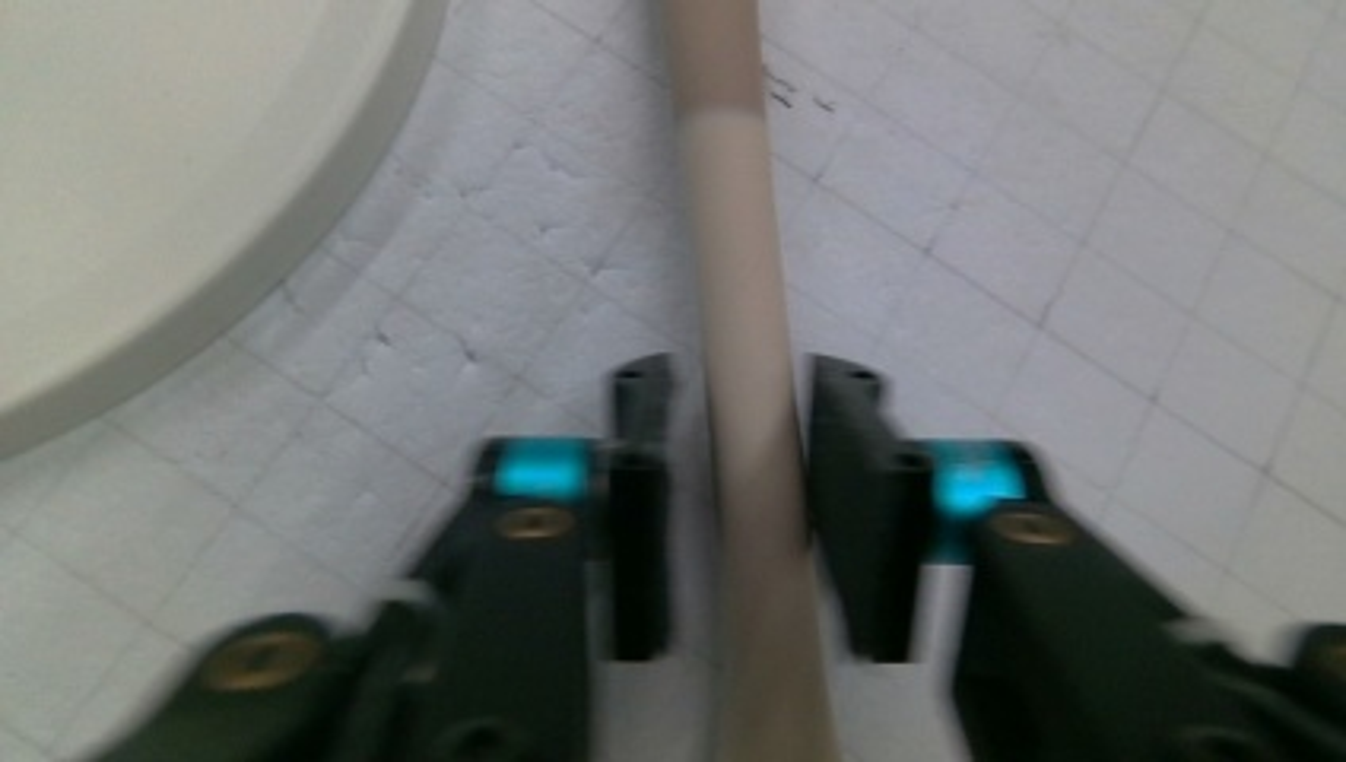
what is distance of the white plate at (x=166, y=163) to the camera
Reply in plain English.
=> 104 millimeters or so.
